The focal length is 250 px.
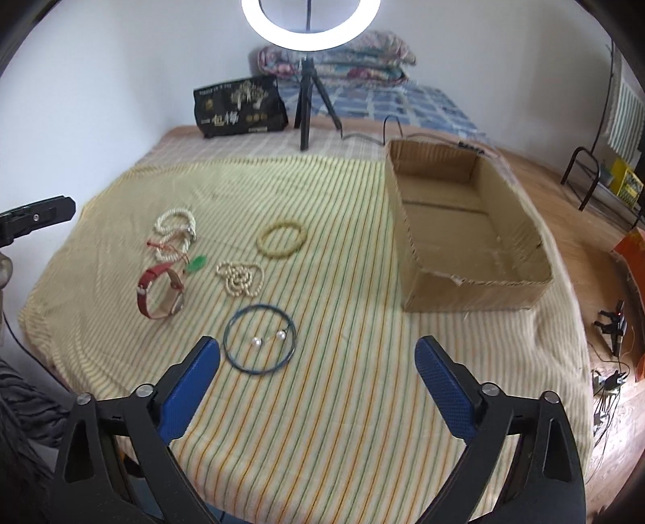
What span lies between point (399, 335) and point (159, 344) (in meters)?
0.240

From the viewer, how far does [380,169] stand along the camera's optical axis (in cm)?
38.6

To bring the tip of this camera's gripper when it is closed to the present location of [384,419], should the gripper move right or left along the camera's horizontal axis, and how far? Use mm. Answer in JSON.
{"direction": "right", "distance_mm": 53}

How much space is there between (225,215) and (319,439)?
0.974 ft

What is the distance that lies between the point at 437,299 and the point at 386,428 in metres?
0.118

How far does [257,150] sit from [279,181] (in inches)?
5.65

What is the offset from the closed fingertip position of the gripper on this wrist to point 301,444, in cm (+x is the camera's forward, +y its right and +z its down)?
(2.9, -1.3, 10.2)

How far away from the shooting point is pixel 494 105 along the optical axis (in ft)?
3.555

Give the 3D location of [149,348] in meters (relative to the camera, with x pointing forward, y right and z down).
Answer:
(0.209, -0.178, 0.085)

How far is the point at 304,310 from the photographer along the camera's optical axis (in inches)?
9.24

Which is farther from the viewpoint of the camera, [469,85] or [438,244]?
[469,85]

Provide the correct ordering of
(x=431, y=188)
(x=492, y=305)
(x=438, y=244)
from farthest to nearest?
1. (x=431, y=188)
2. (x=438, y=244)
3. (x=492, y=305)

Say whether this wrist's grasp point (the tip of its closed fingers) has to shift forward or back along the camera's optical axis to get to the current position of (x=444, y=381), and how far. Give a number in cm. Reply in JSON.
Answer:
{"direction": "back", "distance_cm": 5.3}

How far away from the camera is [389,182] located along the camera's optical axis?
30.2 centimetres

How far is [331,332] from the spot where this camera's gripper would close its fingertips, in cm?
9.2

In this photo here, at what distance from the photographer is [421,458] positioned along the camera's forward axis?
0.464ft

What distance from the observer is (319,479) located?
0.138 meters

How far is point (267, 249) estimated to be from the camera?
0.284 metres

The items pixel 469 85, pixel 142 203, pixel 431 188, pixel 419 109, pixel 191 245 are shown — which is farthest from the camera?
pixel 469 85

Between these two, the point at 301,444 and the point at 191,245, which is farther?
the point at 191,245

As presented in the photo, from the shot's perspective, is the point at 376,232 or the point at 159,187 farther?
the point at 159,187

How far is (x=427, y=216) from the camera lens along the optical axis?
30.1 cm

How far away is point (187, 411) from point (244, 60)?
133.2cm

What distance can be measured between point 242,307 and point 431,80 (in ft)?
5.688

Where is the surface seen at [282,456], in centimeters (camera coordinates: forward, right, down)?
(15.1, -2.7, 14.7)

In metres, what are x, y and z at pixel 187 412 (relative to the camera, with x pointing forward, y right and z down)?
(0.069, -0.047, 0.052)

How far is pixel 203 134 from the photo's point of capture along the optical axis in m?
0.555
